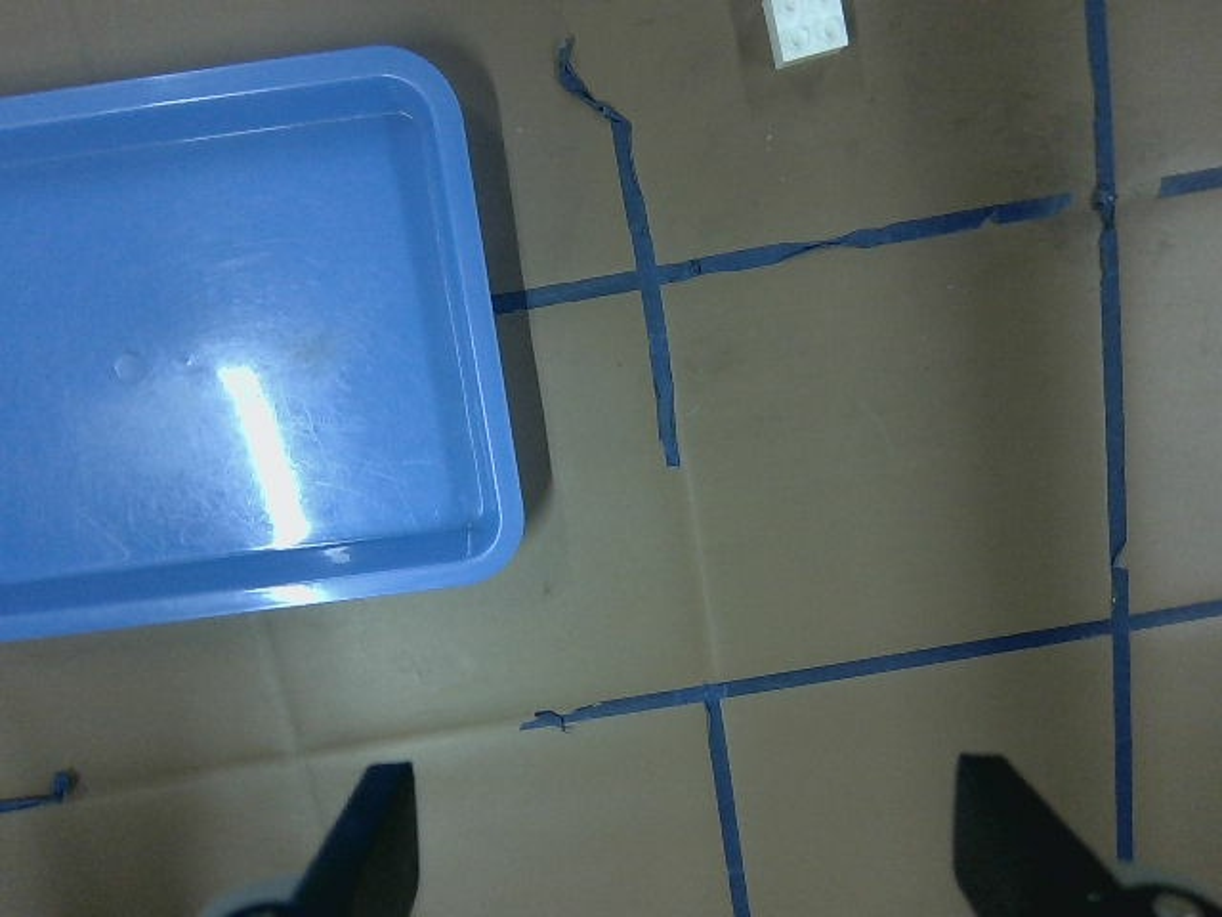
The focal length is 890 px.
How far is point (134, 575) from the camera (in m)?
0.486
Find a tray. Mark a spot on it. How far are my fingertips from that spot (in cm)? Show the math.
Where the fingertips would meet: pixel (680, 778), depth ≈ 16.0 cm
Tray: pixel (256, 419), depth ≈ 47.2 cm
Forward = object depth - fingertip depth = 47.2 - 16.0 = 31.2 cm
Right of the fingertips ≈ -20.2 cm
Down from the fingertips ≈ -7.9 cm
Distance = √(forward² + right² + down²) = √(31.2² + (-20.2)² + (-7.9)²) = 38.0 cm
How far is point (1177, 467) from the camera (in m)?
0.486
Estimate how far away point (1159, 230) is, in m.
0.456
